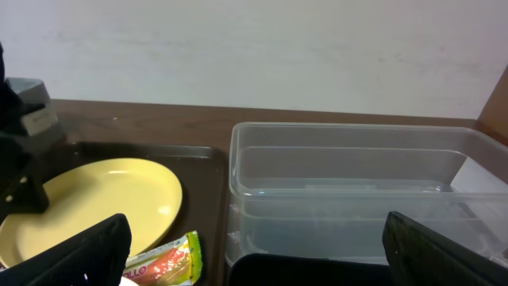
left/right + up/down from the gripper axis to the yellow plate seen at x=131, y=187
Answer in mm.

You'd move 168 mm to the left and 133 mm down.

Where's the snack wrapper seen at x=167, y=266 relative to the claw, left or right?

Left.

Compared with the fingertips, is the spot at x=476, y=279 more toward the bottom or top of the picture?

The spot at x=476, y=279 is closer to the bottom edge than the fingertips.

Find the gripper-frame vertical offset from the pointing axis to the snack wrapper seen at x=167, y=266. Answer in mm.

Move 142 mm down.

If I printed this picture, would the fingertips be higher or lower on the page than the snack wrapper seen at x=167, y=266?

In the picture, the fingertips appear higher than the snack wrapper seen at x=167, y=266.

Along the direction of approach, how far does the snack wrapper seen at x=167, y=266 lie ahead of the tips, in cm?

That'd be 10.3 cm.

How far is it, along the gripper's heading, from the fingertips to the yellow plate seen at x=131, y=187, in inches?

The yellow plate seen at x=131, y=187: 8.9 in.

